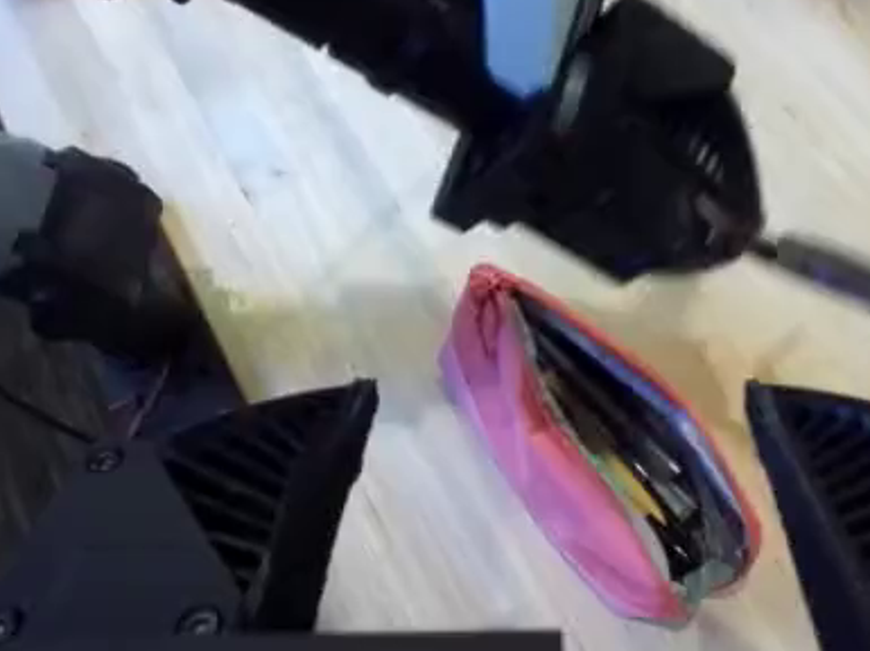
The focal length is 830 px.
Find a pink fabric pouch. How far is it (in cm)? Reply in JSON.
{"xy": [656, 563], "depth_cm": 40.8}
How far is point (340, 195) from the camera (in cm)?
59.2
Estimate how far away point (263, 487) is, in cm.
14.3
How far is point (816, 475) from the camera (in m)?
0.143
